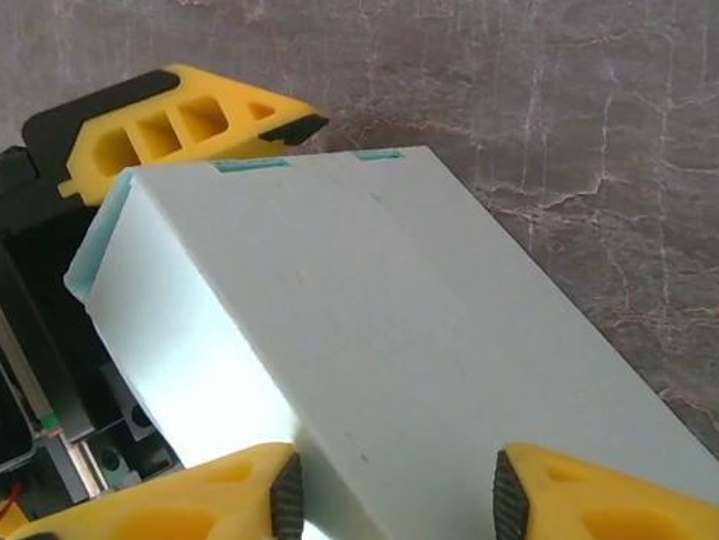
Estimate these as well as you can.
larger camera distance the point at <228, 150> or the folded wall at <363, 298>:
The point at <228, 150>
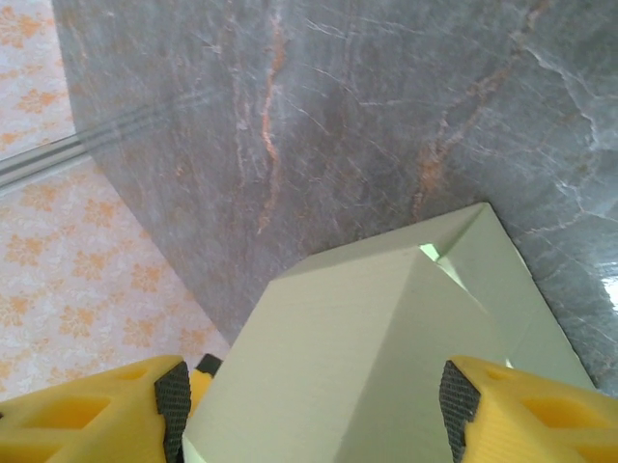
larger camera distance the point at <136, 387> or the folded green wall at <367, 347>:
The folded green wall at <367, 347>
